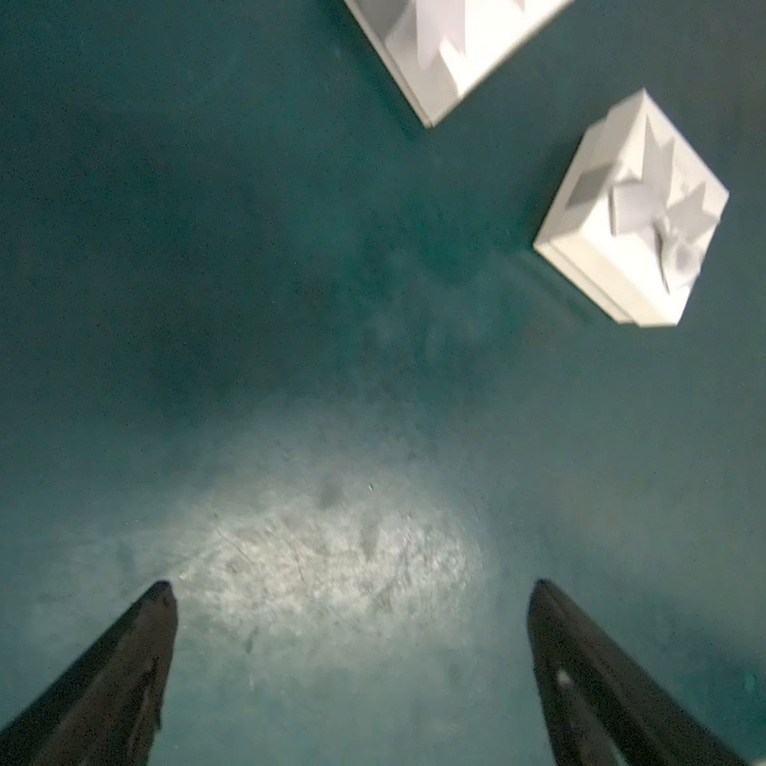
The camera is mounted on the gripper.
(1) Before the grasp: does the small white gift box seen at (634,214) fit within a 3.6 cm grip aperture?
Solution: no
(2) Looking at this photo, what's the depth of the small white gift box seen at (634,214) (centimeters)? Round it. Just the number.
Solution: 20
